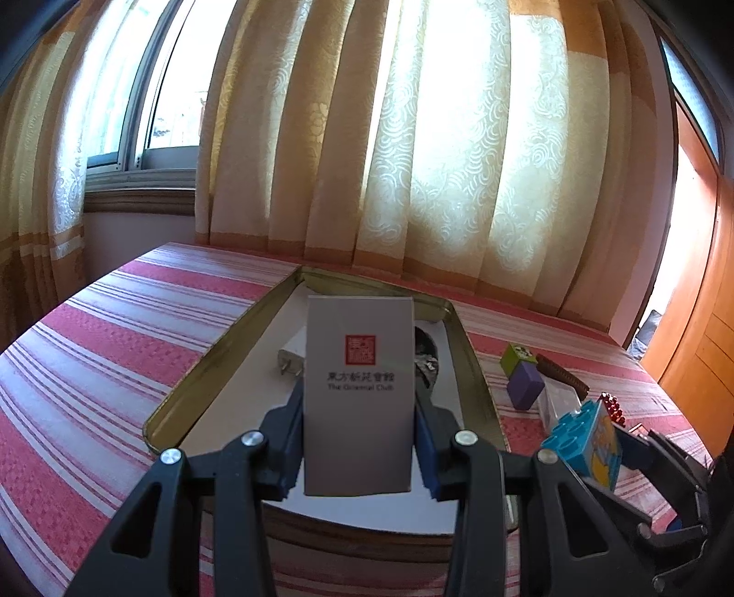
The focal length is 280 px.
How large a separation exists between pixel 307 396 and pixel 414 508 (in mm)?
112

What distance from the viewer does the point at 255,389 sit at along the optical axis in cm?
19.9

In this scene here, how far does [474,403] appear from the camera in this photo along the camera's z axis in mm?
204

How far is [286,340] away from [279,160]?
1.061 feet

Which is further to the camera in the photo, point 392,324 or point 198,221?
point 198,221

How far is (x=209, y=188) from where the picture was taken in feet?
1.46

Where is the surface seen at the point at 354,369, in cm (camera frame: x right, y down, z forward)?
(-0.2, 1.9, 9.7)

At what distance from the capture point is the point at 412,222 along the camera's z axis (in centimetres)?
50.4

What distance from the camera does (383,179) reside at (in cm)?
42.5

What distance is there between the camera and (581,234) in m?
0.46

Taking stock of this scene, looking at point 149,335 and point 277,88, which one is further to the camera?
point 277,88

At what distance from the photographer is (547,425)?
21.5 cm

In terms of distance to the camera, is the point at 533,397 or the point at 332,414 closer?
the point at 332,414

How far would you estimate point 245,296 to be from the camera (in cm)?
34.2

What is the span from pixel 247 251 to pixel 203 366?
15.27 inches

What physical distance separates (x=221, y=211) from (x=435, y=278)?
0.43m

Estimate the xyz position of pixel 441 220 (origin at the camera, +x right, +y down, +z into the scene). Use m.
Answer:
(0.152, -0.172, 0.480)

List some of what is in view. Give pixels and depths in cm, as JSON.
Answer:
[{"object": "open metal tin", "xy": [215, 362], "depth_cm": 16.9}, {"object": "white charger", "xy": [291, 356], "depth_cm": 22.1}, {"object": "grey carton", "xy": [359, 394], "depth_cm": 9.5}]
